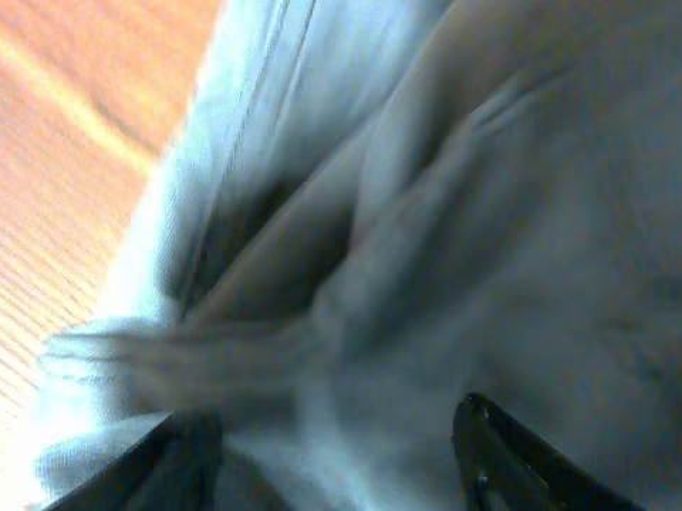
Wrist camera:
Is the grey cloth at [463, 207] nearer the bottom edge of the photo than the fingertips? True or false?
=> False.
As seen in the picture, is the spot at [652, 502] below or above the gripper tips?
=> The spot at [652, 502] appears below the gripper tips in the picture.
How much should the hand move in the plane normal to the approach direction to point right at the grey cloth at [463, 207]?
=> Move the gripper 3 centimetres right and 3 centimetres up.
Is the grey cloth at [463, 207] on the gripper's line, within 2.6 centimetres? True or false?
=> False.
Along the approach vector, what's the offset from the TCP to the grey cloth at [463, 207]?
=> About 4 centimetres, forward only.
